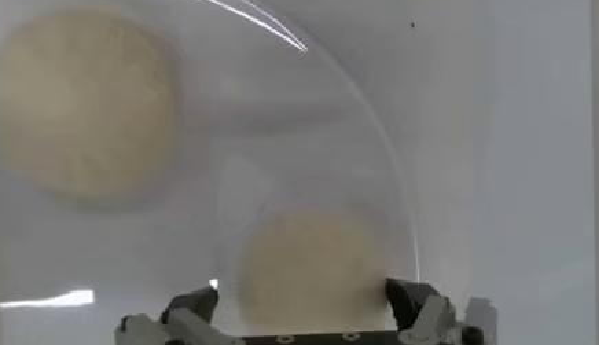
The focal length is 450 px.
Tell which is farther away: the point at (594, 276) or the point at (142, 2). The point at (594, 276).
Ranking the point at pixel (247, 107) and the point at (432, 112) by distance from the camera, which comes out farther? The point at (432, 112).
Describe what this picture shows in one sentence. A gripper with dark-tipped fingers is at the bottom of the view, near one of two round, pale beige discs, with a clear, shiny curved edge arcing across a pale grey surface.
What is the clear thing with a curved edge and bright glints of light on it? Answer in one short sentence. It looks like a round, transparent object, such as a clear plate, lid or dish, though exactly which isn't clear.
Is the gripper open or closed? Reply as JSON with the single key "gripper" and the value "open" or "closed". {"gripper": "open"}
